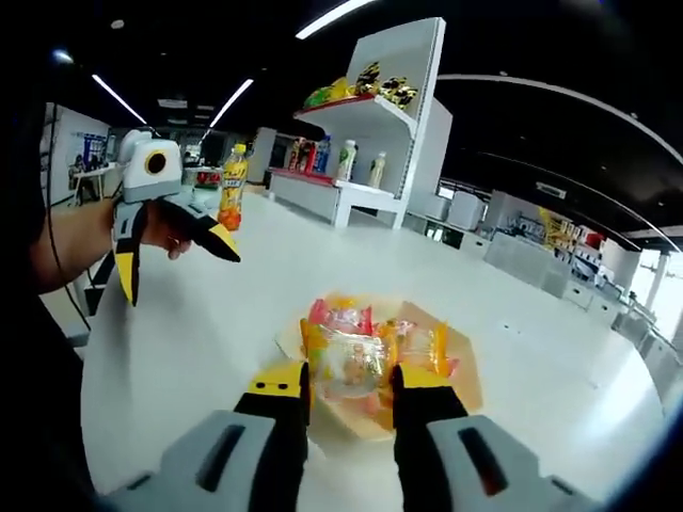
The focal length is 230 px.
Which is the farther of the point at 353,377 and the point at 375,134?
the point at 375,134

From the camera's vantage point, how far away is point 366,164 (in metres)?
1.03

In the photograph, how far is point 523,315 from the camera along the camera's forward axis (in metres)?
0.42

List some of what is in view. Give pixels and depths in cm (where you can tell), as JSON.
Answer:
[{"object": "clear-wrapped marshmallow", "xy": [347, 361]}, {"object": "shallow tan bowl", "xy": [461, 388], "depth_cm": 17.9}, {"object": "orange drink bottle", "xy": [228, 187], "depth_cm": 46.7}]

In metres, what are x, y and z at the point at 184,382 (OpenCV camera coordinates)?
(-0.141, 0.106, 0.128)

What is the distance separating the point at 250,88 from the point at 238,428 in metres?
5.35

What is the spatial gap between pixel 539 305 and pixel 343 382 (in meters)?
0.73

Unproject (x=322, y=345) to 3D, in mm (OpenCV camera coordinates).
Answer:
(-14, 44, 105)

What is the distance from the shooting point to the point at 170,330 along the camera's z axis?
6.82 inches

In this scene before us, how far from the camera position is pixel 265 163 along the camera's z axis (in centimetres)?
584.0

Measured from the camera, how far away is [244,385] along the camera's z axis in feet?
0.51

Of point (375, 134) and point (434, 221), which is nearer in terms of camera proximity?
point (375, 134)

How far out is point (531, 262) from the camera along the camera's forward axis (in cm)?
76.3

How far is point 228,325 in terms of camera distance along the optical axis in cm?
21.7

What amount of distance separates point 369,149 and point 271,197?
544 millimetres

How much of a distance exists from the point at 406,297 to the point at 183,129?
21.473ft

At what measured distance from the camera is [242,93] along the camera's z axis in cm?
356.5

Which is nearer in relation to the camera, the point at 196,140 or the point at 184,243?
the point at 184,243
